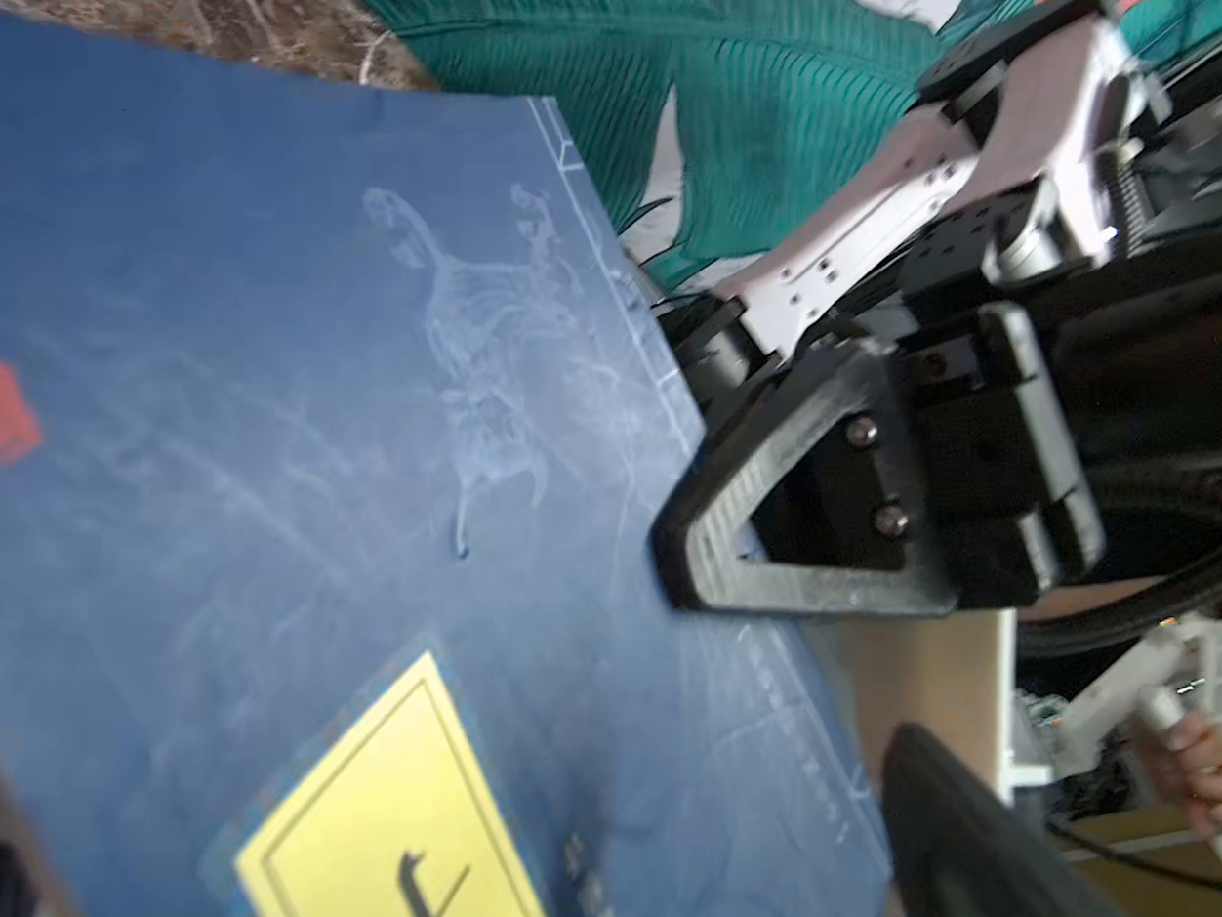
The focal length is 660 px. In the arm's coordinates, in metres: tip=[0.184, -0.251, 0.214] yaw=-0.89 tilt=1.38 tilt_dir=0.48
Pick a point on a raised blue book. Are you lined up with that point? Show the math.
Raised blue book: pixel (249, 428)
Going straight down, the gripper lands at: (544, 785)
Gap right in the picture ≈ -0.059 m
Gap up in the picture ≈ 0.024 m
Picture right, in the arm's axes = (cos(yaw), sin(yaw)) = (cos(-0.89), sin(-0.89)) = (0.629, -0.777)
Picture up, in the arm's axes = (-sin(yaw), cos(yaw)) = (0.777, 0.629)
Move = gap right × picture right + gap up × picture up = -0.059 × (0.629, -0.777) + 0.024 × (0.777, 0.629) = (-0.018, 0.061) m
Goal = tip + move = (0.184, -0.251) + (-0.018, 0.061) = (0.166, -0.190) m
Distance to move = √((-0.018)² + 0.061²) = 0.064 m
Lined up (within 0.02 m)? 0.064 ≥ 0.02, so no
